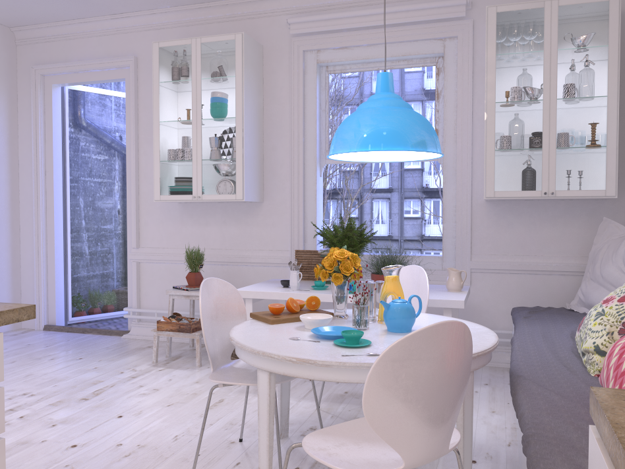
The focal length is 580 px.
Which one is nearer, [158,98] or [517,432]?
[517,432]

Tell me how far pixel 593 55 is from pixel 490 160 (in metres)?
0.91

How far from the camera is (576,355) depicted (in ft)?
8.77

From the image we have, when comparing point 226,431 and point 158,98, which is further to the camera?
point 158,98

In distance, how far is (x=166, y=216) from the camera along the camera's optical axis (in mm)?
5241

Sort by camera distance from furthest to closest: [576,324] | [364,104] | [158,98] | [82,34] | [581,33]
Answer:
[82,34], [158,98], [581,33], [576,324], [364,104]

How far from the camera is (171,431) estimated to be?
9.95ft

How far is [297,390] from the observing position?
376 cm

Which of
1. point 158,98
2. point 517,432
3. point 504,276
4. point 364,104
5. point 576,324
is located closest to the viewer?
point 364,104

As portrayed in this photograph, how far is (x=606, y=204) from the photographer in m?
4.16

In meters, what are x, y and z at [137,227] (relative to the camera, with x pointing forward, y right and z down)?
(5.31, -1.60, -0.07)

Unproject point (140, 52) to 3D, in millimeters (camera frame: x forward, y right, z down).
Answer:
(5268, -1558, -1644)

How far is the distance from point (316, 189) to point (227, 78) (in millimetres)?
1139

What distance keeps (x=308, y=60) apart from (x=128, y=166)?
1.94 m

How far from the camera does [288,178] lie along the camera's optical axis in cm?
488

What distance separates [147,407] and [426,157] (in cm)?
213

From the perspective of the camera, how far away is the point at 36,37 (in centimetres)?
559

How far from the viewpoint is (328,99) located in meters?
4.90

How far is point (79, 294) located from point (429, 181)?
4.56 meters

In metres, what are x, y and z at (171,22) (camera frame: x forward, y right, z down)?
(5.14, -1.24, -1.86)

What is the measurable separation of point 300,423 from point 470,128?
2536 mm

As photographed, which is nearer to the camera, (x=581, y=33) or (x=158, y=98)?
(x=581, y=33)

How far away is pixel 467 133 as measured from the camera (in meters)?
4.43
